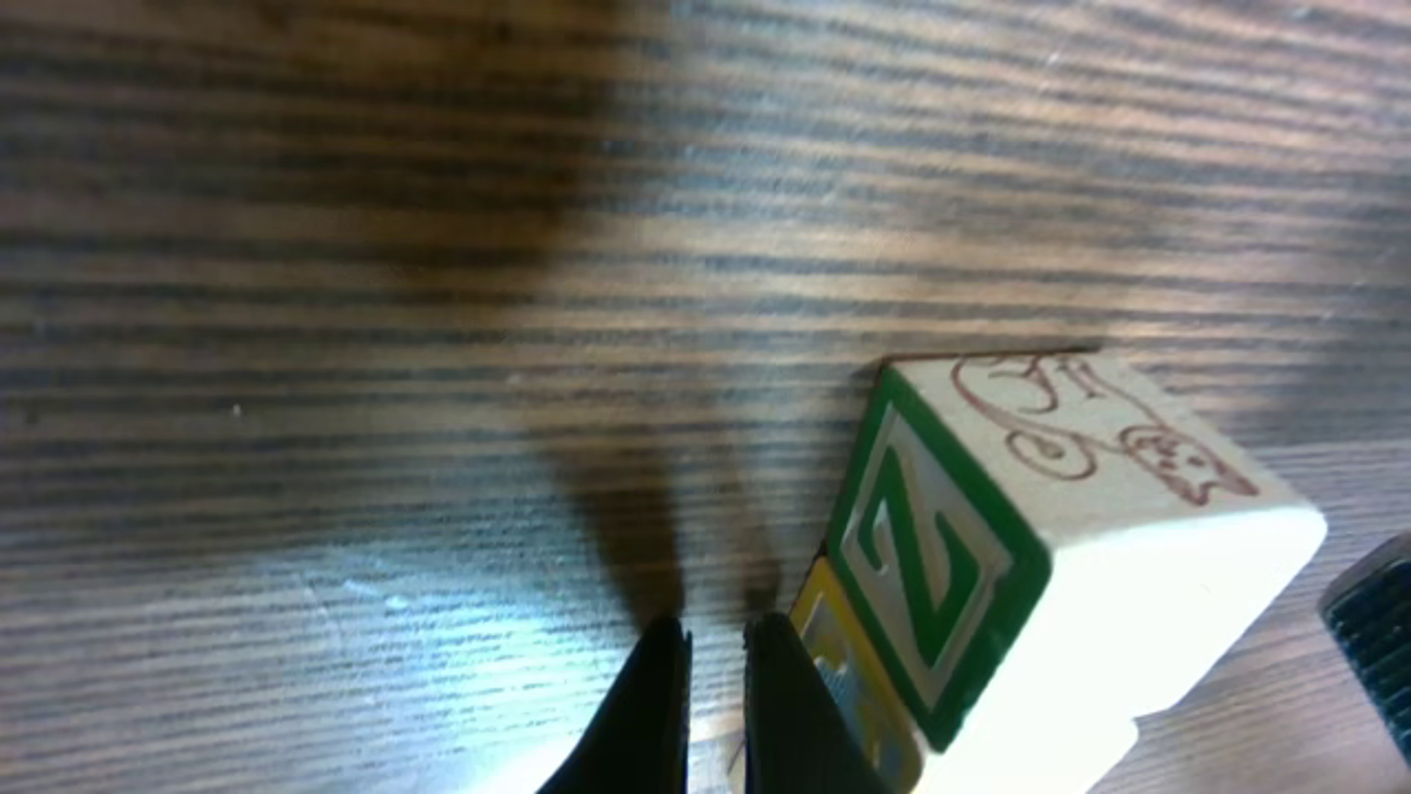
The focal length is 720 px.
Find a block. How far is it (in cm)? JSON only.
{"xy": [1070, 541], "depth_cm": 5.6}
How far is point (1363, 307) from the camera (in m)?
0.10
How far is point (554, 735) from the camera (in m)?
0.10
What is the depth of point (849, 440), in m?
0.08
